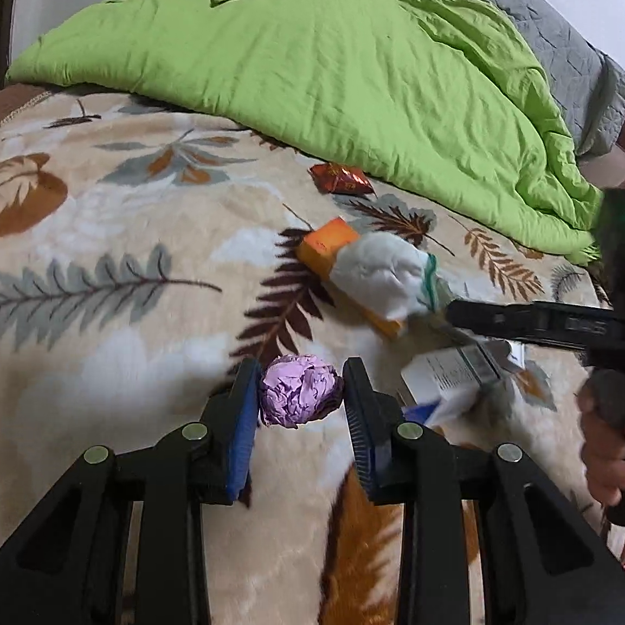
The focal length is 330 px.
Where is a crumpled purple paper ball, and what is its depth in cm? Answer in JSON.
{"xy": [300, 398], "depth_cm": 10.2}
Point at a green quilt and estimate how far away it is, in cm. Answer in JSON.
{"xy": [332, 44], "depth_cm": 39.2}
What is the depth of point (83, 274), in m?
0.18
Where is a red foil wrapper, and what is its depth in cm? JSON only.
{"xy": [340, 177], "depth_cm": 36.0}
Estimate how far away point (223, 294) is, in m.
0.21
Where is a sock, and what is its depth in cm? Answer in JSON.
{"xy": [386, 272], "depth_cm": 19.2}
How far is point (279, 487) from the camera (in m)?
0.14
